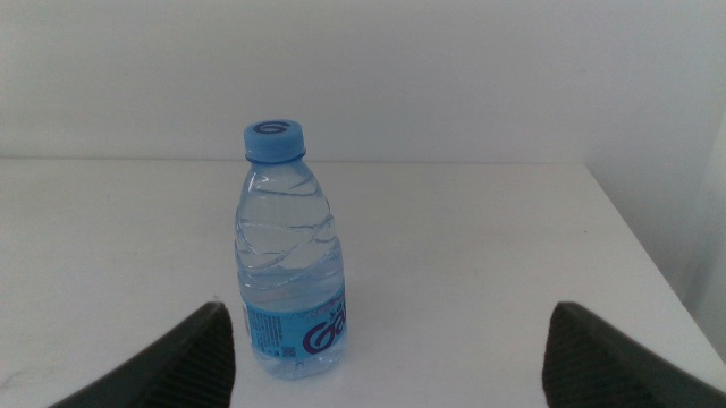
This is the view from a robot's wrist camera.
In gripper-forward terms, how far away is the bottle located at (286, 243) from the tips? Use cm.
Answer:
15.8 centimeters
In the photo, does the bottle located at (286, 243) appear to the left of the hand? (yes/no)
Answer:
yes
